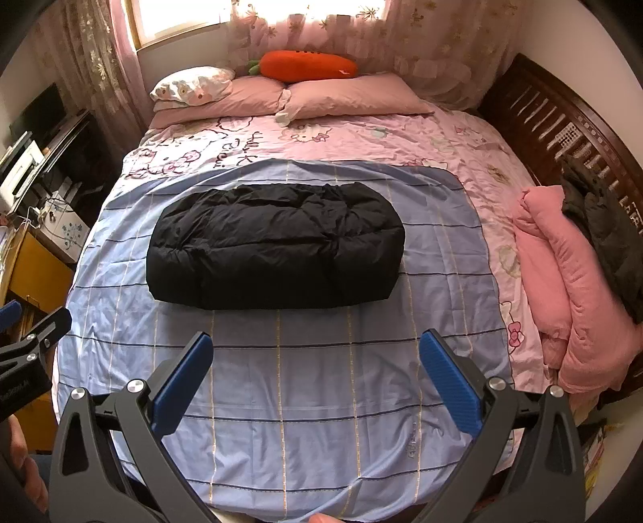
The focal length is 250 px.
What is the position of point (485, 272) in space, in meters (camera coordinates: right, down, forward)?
(0.478, 0.030, 0.594)

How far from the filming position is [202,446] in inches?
14.92

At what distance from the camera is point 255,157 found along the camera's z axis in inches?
30.61

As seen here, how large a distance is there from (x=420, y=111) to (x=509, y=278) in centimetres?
86.7

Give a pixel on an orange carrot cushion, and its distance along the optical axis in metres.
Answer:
(308, 64), 0.915 metres

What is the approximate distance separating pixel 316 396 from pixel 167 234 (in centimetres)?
47.5

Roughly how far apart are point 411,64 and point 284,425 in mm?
1610

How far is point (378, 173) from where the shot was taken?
74.0 cm

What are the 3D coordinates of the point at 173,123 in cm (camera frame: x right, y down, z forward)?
(-68.6, -65.7, 88.4)

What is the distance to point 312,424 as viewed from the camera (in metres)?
0.43

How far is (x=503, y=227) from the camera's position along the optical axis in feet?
2.19

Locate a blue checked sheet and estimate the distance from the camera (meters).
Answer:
(306, 386), 0.465 meters

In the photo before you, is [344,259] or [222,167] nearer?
[344,259]

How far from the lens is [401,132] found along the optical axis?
0.89m

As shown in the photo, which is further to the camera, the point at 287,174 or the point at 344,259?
the point at 287,174

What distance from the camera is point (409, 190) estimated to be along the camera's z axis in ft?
2.37

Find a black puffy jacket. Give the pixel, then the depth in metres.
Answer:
[277, 248], 0.459 metres

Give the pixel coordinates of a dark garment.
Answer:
(603, 237)

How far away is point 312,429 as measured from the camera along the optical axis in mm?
421

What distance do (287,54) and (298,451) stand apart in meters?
1.49

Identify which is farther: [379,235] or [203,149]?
[203,149]

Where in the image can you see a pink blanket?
(563, 290)
